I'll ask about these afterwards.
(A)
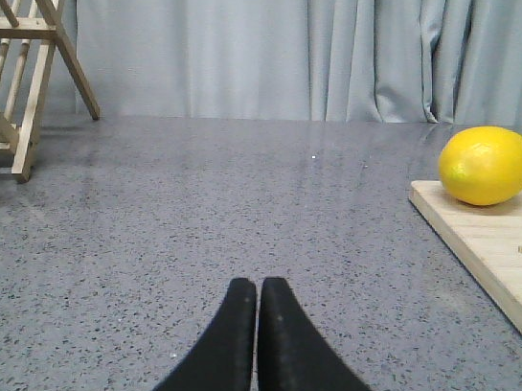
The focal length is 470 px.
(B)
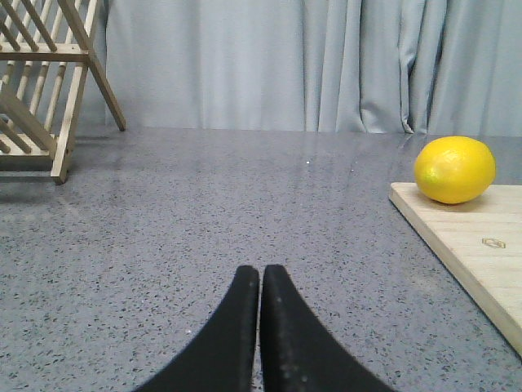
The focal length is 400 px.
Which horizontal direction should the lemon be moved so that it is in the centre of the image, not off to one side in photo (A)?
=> Left.
